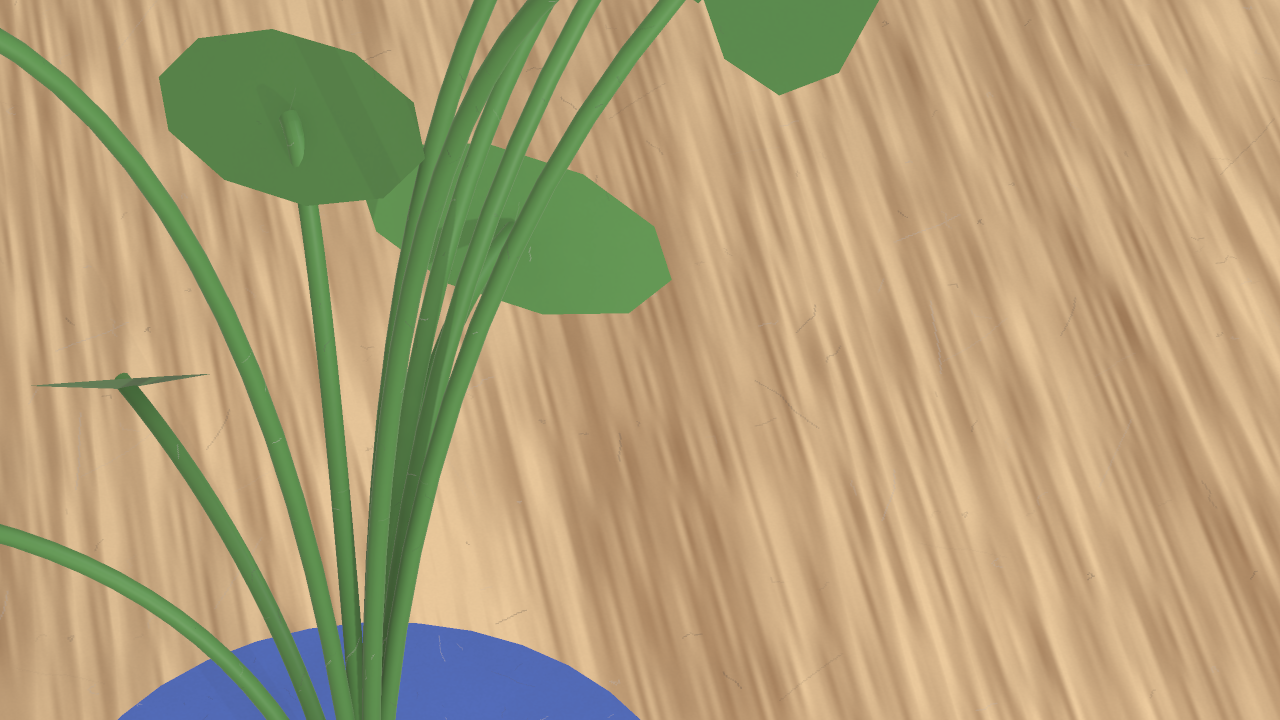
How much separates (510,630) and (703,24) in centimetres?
26.3

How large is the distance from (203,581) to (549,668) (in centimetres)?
22.3

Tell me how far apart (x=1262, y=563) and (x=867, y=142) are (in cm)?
20.3

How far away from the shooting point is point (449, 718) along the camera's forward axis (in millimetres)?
1020

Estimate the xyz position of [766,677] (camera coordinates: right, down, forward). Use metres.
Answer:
(0.033, 0.083, 1.205)

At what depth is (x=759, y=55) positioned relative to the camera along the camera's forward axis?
0.753 metres

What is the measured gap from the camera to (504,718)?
1020 mm

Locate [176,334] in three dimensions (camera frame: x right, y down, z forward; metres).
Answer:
(-0.131, -0.007, 1.305)

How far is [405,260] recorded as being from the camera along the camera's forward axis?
2.888ft

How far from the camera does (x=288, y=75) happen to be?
88.5cm

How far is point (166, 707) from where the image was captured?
3.358 feet

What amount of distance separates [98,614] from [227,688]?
0.203 metres

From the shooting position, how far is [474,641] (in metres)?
1.038

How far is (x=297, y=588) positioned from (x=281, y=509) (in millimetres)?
31

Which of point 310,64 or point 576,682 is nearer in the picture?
point 310,64

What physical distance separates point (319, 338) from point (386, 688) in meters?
0.093

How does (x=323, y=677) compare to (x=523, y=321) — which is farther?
(x=523, y=321)

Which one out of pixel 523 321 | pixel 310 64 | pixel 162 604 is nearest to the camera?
pixel 310 64

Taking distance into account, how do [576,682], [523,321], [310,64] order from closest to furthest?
[310,64] → [576,682] → [523,321]

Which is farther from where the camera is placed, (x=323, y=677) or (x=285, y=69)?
(x=323, y=677)

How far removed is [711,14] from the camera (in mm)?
758

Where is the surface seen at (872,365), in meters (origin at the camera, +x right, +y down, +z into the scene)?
(0.065, 0.002, 1.294)

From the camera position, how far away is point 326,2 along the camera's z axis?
55.81 inches
